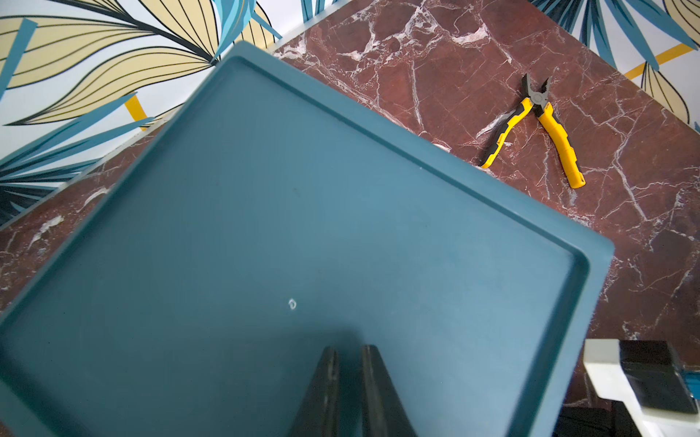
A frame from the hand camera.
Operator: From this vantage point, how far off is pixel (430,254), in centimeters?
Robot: Approx. 10.8 centimeters.
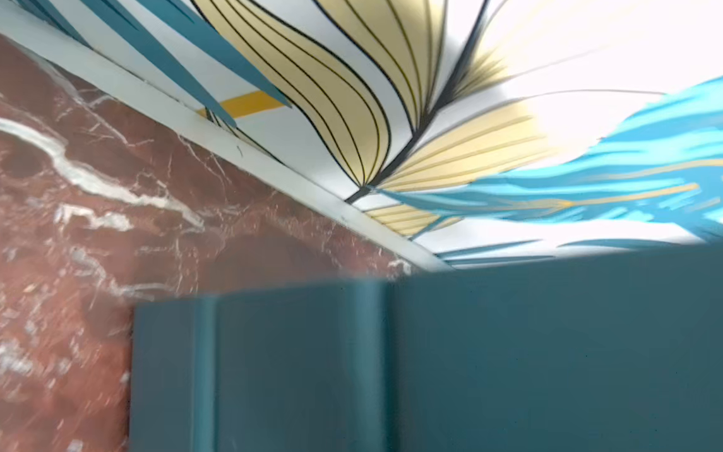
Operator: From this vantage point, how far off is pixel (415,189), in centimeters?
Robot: Approx. 39.1 centimeters.
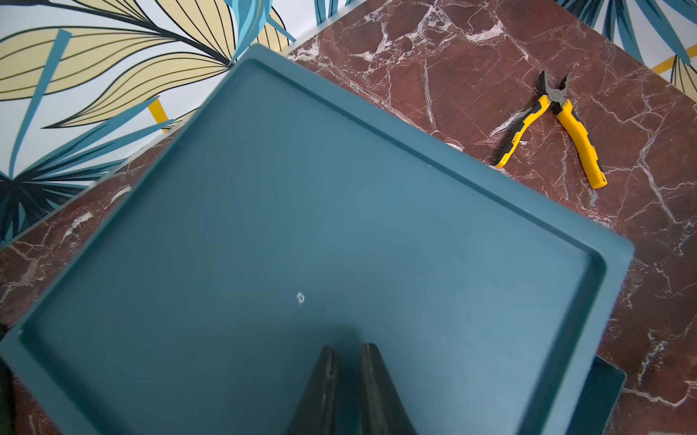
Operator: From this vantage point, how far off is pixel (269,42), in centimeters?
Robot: Approx. 43.2 centimeters.
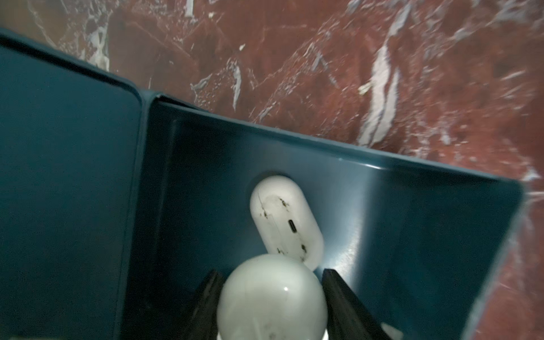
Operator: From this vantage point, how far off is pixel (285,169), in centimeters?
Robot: Approx. 15.1 centimeters.
